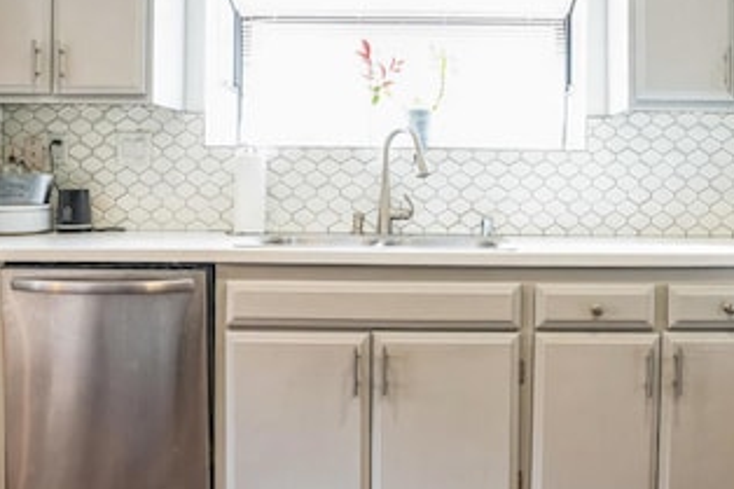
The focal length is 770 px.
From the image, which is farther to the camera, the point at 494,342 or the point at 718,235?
the point at 718,235

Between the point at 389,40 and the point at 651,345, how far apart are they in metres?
1.65

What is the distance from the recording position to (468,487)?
2393 mm

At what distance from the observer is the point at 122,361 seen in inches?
97.2

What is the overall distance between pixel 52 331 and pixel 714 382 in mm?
2018

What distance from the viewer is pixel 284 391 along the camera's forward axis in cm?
242

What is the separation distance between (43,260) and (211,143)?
0.84 metres

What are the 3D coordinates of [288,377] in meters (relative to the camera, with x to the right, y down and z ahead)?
(-0.23, 0.40, 2.42)

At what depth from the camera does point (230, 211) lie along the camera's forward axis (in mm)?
3083

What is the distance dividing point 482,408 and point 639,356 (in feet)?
1.64

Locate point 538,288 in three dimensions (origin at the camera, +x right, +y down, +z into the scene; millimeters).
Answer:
(527, 133, 2324)

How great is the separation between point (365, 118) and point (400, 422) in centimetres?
134

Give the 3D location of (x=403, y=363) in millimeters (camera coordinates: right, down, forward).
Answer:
(117, 356, 2376)

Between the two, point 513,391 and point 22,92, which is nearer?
point 513,391

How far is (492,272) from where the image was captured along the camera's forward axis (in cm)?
233

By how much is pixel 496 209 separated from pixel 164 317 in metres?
1.27

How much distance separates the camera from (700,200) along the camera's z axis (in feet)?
9.35

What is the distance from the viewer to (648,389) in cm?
231

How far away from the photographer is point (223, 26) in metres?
3.17

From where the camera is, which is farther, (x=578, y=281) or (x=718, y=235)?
(x=718, y=235)

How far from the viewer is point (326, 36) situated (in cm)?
321
